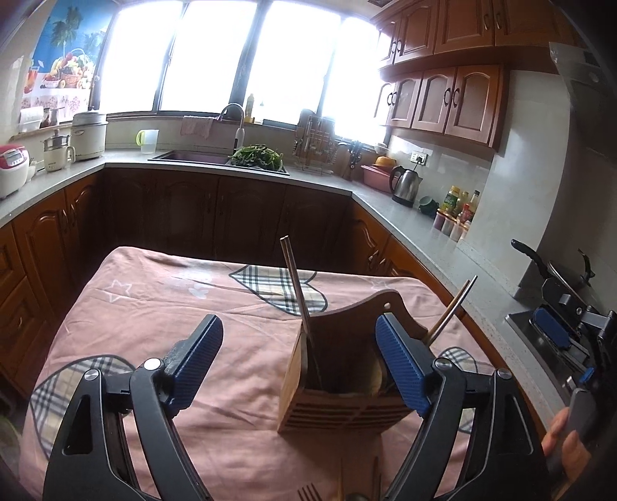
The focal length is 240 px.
1. How far off is pixel [287, 328] from whoever took this picture in centimetres? Digits only.
38.0
2. In three-dimensional space, how far apart are the pink tablecloth at [154, 308] and pixel [287, 328] in centimetres? Digits only.
22.6
3. how much behind the pink tablecloth at [154, 308] is pixel [470, 170]
Measure in centimetres. Digits only.
67.3
4. Which lies at the greater depth: pixel [260, 209] or pixel [113, 324]?
pixel [260, 209]
5. How far away from the viewer does pixel [150, 161] sit in centimetres? Digits only.
103.2
6. please estimate depth for pixel [467, 223]
Measure in centimetres. Digits only.
90.6
7. What distance separates pixel [238, 332] from the camera in centimetres? Digits only.
34.7
